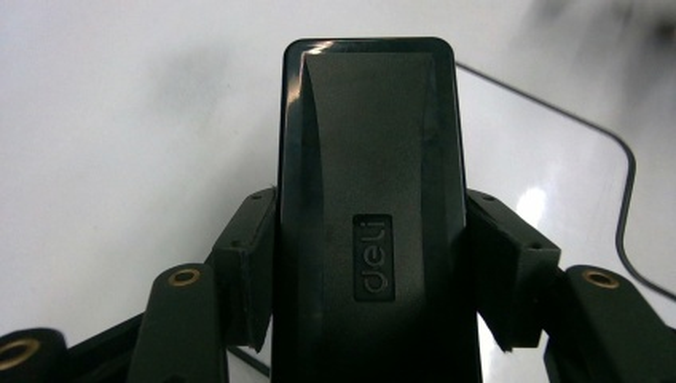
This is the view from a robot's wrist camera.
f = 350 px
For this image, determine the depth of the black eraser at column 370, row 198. The depth is 8.0 centimeters.
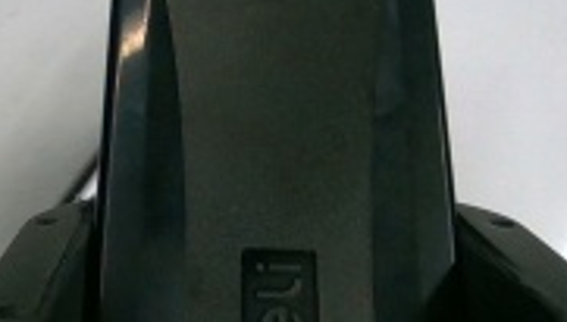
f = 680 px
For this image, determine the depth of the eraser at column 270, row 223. The depth is 8.1 centimeters.
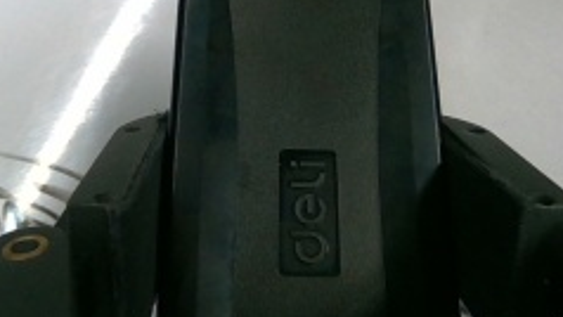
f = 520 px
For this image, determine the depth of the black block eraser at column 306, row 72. The depth is 8.3 centimeters.
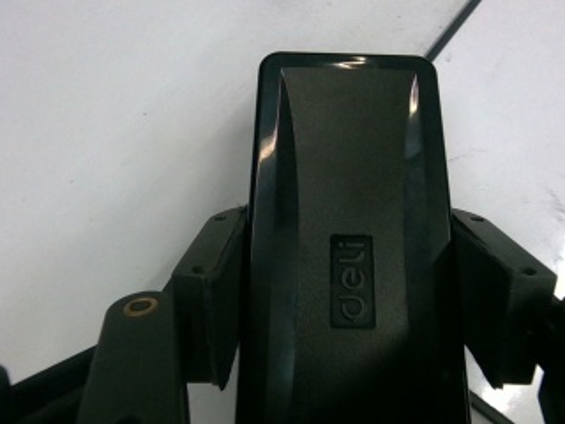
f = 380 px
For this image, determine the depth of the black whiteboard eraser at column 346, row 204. The depth is 8.2 centimeters.
